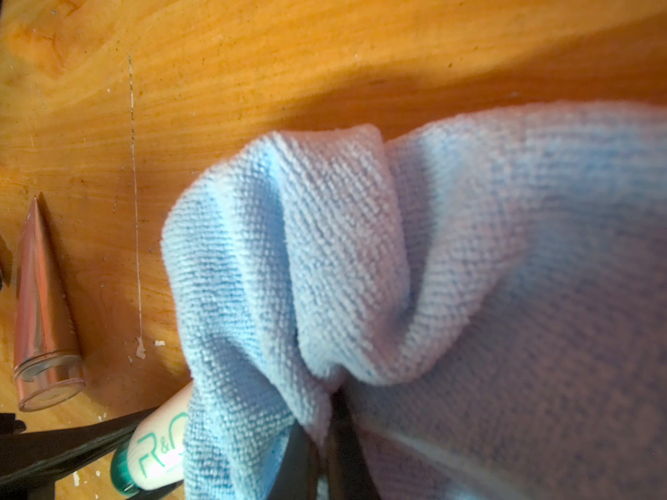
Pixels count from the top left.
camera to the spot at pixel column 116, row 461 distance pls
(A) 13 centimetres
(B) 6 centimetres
(A) 13 centimetres
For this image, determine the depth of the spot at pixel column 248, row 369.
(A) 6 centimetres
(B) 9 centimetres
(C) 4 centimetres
(B) 9 centimetres
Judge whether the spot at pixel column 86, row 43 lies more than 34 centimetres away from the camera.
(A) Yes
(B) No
(B) No
